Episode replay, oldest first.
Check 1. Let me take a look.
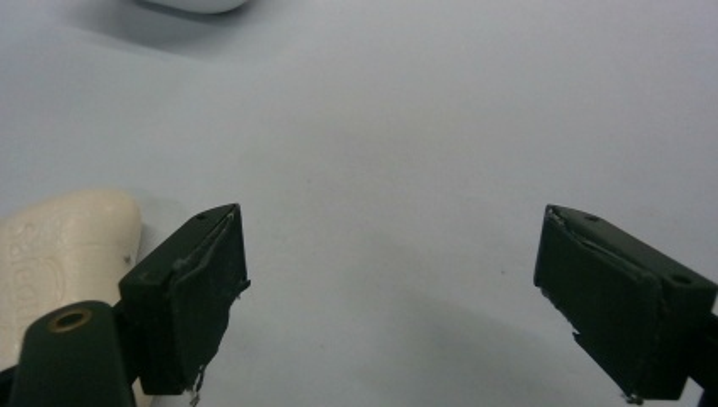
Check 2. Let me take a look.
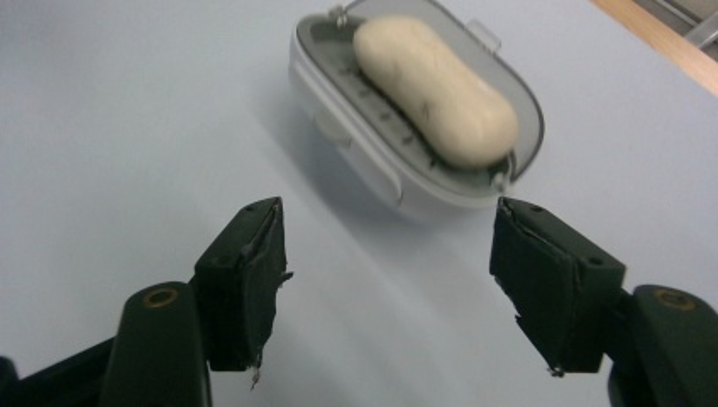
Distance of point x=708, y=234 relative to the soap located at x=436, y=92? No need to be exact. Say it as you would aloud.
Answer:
one hundred ninety-two millimetres
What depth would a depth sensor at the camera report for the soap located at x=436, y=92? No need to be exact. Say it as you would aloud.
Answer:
one hundred fifty-three millimetres
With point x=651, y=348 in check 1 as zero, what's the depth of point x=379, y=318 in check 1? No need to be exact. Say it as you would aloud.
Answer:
seventy-five millimetres
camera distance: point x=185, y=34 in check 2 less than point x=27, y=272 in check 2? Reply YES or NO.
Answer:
NO
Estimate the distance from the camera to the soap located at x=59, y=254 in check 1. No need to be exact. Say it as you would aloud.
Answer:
one hundred eighteen millimetres
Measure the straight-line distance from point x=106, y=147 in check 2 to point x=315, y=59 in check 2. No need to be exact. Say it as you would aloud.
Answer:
one hundred thirty-five millimetres
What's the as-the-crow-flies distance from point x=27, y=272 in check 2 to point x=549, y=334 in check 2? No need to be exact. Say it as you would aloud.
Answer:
two hundred twenty-seven millimetres
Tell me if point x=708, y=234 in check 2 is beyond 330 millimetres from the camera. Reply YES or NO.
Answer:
NO
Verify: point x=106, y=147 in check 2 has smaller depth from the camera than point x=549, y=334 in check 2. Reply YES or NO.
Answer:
NO
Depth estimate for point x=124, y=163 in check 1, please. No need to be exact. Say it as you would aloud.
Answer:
one hundred seventy-nine millimetres
